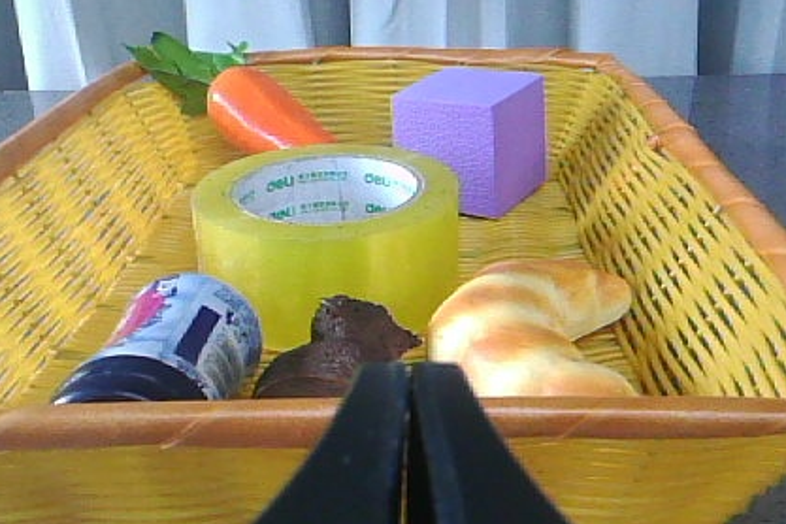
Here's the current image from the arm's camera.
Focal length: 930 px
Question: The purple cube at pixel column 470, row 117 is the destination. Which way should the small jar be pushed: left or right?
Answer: right

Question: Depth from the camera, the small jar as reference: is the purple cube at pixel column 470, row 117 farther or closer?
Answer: farther

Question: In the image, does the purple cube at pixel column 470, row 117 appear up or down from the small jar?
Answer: up

